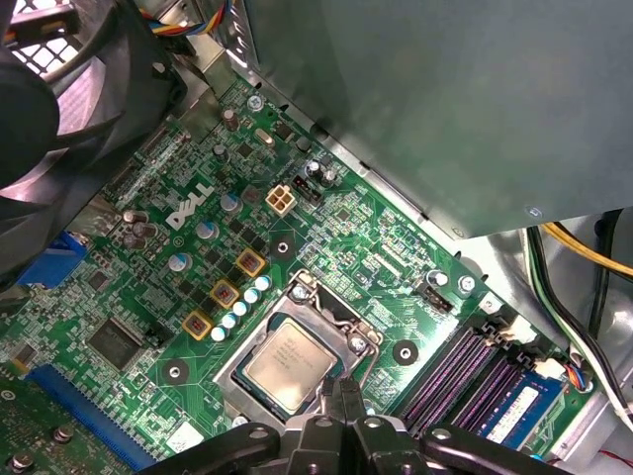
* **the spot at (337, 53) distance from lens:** 13 centimeters
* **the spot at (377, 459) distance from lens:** 9 centimeters
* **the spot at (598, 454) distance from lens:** 19 centimeters
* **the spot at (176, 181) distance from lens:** 19 centimeters
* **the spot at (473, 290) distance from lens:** 19 centimeters
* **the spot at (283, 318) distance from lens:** 18 centimeters
